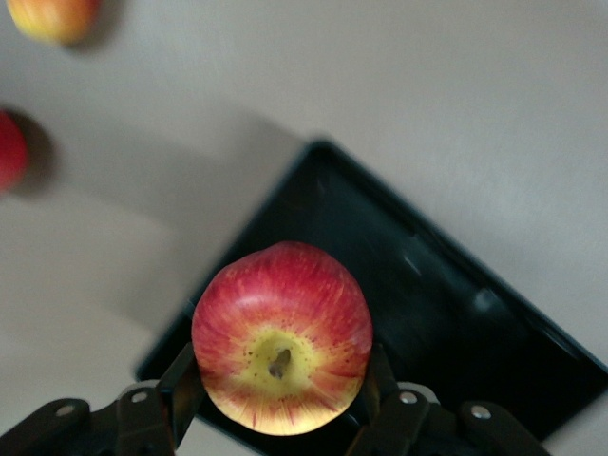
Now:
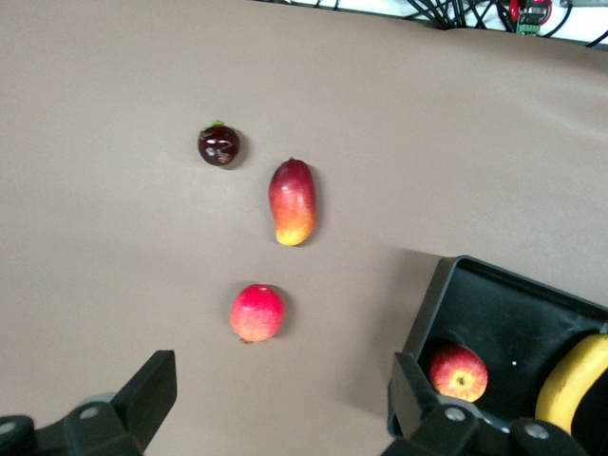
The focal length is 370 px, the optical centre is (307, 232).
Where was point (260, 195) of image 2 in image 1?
out of view
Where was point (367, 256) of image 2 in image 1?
[189, 106]
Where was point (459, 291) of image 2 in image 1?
[317, 197]
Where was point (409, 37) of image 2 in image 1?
out of view
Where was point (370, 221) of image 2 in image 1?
[204, 47]
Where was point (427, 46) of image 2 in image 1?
out of view
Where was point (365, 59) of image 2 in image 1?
out of view
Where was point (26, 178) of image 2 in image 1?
out of view
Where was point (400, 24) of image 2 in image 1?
out of view
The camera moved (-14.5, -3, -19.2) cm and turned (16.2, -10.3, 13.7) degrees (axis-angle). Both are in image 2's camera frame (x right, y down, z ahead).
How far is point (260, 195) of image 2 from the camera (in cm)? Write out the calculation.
In image 1: out of view, so can't triangulate
Depth by eye ≈ 56.5 cm
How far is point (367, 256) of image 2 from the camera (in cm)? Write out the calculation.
In image 1: (189, 106)
Lens distortion: small
Corrected for the turn = (189, 106) rotated by (-16.2, 10.3, -13.7) degrees = (250, 238)
Shift in x = 250 - 367 = -117 px
Pixels from centre = 250 - 307 = -57 px
Depth = (focal length * move right - pixels from centre * move ahead) / shift = (370 * (-14.5) - (-57) * (-19.2)) / (-117) = (-5365 - 1094.4) / (-117) = -6459.4 / (-117) = 55.2 cm
